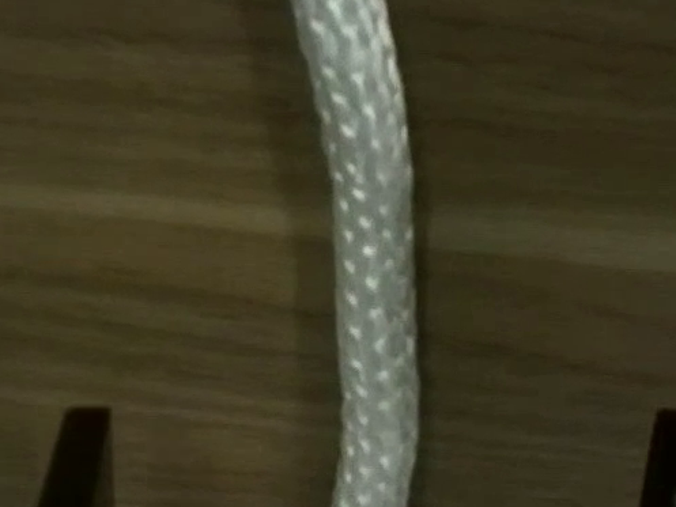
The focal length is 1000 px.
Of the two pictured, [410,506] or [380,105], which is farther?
[410,506]

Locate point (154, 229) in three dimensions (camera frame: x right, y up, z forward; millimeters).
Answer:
(-31, 4, 167)

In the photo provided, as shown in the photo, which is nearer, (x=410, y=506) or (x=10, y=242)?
(x=10, y=242)

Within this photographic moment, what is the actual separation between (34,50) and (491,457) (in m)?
0.109

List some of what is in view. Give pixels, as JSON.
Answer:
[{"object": "thick white rope", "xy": [376, 287]}]

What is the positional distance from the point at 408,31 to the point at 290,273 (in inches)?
1.74

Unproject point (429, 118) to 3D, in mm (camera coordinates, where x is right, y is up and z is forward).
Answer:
(15, 22, 171)

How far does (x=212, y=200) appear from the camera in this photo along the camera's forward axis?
167 mm

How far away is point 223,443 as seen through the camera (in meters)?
0.179

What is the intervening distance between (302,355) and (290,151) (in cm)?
3.6

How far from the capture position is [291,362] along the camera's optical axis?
177 mm

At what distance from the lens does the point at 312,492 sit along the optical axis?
0.606 ft

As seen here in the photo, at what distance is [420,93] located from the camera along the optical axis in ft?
0.556

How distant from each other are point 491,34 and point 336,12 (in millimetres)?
29

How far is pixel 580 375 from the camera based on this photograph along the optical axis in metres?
0.188

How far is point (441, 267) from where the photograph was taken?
0.582 ft

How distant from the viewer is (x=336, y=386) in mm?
180
